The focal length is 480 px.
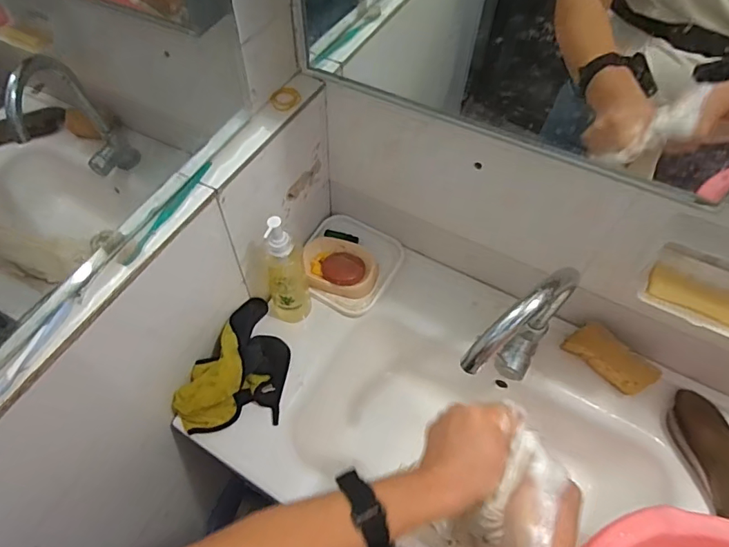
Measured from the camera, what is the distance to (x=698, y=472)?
0.681 m

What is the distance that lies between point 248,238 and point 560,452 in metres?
0.578

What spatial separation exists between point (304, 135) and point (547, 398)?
1.755 ft

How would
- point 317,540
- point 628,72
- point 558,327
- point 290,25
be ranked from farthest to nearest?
point 558,327 → point 628,72 → point 290,25 → point 317,540

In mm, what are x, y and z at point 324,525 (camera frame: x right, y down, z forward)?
(-34, 204, 387)

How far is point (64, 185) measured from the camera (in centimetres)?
99.5

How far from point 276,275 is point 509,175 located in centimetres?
36.3

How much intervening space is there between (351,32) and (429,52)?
0.276m

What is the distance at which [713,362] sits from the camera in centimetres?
76.1

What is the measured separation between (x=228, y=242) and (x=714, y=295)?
58.2 cm

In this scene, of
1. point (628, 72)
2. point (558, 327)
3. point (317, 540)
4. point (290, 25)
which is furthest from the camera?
point (558, 327)

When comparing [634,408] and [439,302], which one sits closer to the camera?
[634,408]

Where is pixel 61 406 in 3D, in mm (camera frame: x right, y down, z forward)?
(-366, 160, 548)

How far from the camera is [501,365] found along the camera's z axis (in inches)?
28.36

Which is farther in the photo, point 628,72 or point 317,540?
point 628,72

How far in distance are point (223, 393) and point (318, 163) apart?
0.386m

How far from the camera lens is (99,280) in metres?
0.496

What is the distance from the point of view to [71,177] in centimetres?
100.4

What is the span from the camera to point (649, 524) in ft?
1.722

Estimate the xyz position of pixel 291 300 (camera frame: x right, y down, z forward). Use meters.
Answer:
(-0.115, 0.041, 0.738)

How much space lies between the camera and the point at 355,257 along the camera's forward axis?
81.1cm

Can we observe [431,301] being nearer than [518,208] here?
No

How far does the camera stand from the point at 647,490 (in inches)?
27.92
